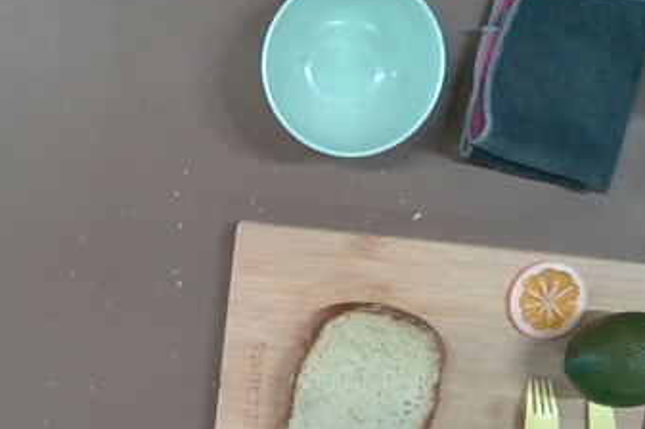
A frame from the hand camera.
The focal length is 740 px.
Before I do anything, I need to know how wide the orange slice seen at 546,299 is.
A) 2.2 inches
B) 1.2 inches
A) 2.2 inches
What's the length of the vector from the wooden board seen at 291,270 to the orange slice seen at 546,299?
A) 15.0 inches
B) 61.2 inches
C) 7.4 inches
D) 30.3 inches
C) 7.4 inches
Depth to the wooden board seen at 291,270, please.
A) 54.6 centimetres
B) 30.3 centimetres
A) 54.6 centimetres
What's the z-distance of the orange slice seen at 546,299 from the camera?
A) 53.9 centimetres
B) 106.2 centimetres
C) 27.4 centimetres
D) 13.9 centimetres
A) 53.9 centimetres
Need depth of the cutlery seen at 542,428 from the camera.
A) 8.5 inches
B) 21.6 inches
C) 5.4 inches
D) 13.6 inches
B) 21.6 inches
